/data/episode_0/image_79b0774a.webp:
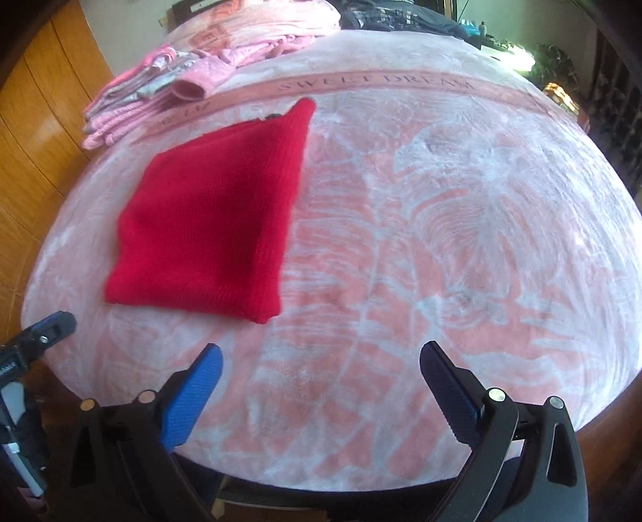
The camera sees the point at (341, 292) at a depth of 18.9 cm.
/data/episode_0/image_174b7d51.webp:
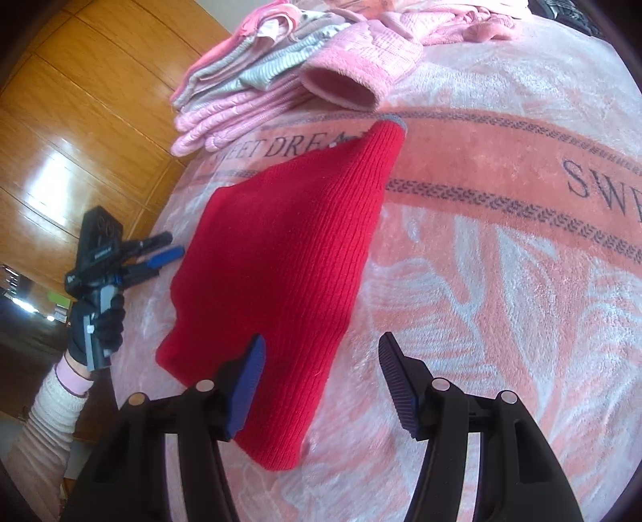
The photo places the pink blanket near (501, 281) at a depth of 12.3 cm.
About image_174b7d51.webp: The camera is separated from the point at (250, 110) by 37.7 cm.
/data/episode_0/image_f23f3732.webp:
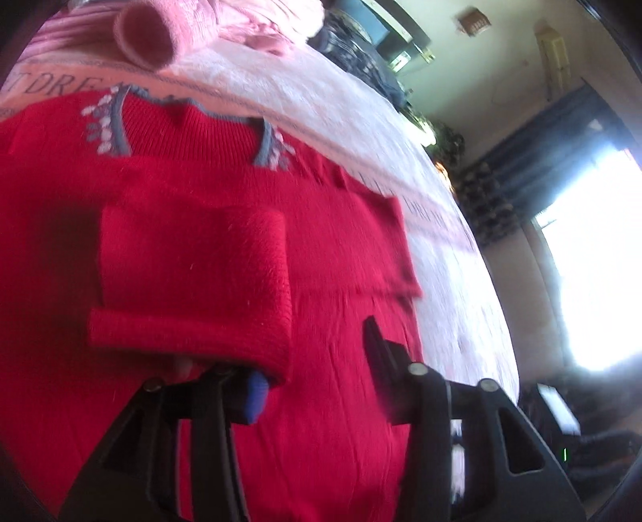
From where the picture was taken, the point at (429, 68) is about 136.6 cm away.
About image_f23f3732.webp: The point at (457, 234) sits 60.5 cm from the camera.
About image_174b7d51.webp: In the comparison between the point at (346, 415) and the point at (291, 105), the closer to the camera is the point at (346, 415).
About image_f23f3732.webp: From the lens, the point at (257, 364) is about 8.9 cm away.
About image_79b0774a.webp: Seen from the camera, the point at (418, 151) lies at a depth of 25.5 cm.
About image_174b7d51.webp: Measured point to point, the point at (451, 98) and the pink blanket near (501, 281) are 22.7 cm apart.
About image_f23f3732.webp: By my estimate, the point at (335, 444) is 13.0 cm from the camera.
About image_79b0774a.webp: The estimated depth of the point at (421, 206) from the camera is 21.8 cm.
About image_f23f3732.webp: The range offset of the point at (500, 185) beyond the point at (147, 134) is 191.1 cm.
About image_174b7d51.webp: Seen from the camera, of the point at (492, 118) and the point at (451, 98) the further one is the point at (451, 98).
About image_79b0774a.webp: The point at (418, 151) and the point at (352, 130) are 9.4 cm apart.
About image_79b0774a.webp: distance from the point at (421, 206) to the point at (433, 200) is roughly 1.8 cm
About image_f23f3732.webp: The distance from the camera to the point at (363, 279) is 21.8 cm.
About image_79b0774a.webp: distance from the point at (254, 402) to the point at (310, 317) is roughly 7.7 cm
